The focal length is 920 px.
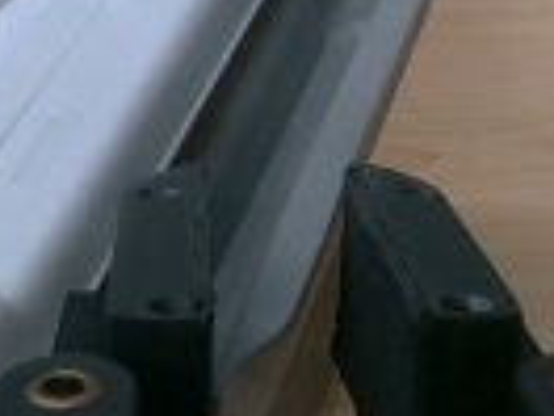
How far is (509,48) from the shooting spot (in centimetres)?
28.3

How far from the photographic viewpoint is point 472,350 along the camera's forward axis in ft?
0.241

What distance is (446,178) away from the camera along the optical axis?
0.257 metres

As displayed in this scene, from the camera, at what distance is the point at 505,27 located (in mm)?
290
